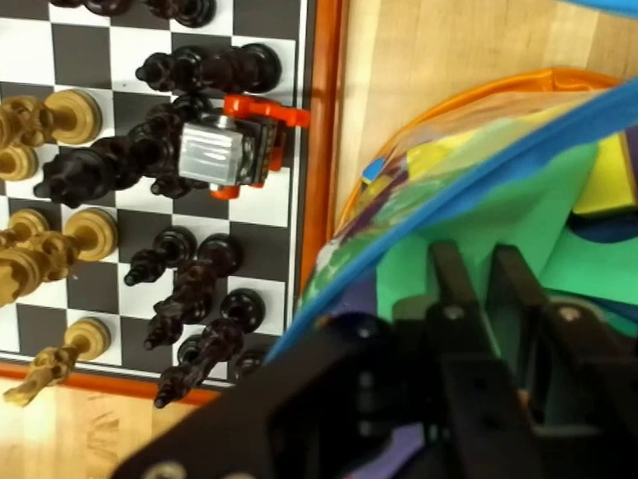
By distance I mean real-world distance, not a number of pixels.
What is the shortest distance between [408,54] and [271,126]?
113mm

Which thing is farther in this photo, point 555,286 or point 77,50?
point 77,50

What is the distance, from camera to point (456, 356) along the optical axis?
103mm

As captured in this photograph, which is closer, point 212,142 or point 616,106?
point 616,106

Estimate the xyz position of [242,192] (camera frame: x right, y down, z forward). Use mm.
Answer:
(-50, -32, 405)

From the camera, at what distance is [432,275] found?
0.154 m

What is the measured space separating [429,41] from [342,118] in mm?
74

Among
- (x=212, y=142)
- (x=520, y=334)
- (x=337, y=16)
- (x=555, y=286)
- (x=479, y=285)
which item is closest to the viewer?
(x=520, y=334)

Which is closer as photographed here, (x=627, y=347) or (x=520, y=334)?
(x=627, y=347)

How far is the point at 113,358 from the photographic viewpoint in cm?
45.7

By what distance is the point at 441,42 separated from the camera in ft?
1.222

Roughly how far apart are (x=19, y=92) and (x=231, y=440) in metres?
0.393

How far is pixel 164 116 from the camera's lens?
34.3cm

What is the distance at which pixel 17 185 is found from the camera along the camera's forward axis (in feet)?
1.419

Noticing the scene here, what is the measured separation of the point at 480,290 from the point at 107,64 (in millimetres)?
318

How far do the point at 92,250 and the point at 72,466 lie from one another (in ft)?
0.679

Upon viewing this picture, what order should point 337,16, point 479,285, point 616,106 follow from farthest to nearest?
point 337,16, point 479,285, point 616,106

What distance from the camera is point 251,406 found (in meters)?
0.098

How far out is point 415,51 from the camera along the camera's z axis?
378 millimetres

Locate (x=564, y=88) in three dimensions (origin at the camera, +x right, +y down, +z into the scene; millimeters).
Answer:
(145, -89, 344)

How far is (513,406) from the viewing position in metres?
0.090

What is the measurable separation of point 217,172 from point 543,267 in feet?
0.546

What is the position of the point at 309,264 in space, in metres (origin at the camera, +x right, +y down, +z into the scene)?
(-0.006, 0.017, 0.411)
